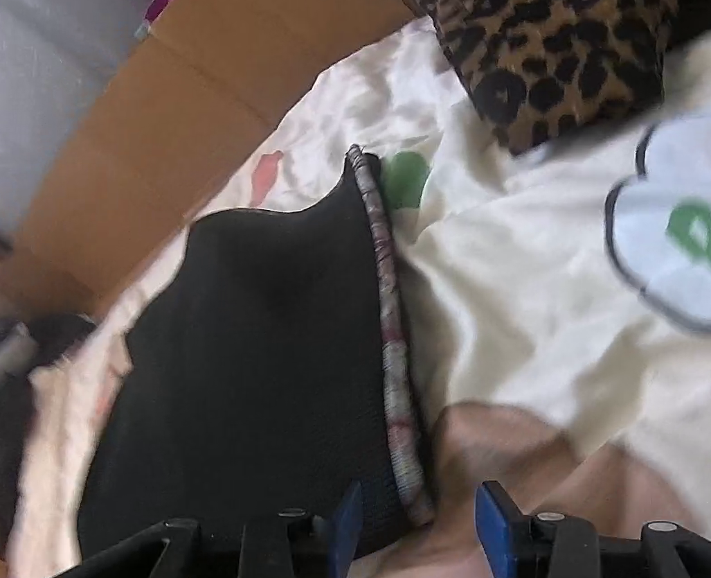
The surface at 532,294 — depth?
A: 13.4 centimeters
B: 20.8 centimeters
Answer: B
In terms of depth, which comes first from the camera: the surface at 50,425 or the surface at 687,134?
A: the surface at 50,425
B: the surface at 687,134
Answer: B
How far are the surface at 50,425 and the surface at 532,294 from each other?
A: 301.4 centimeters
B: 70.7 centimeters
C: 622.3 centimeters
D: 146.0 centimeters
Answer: B
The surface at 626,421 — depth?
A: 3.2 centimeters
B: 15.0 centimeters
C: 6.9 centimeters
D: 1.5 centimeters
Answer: B
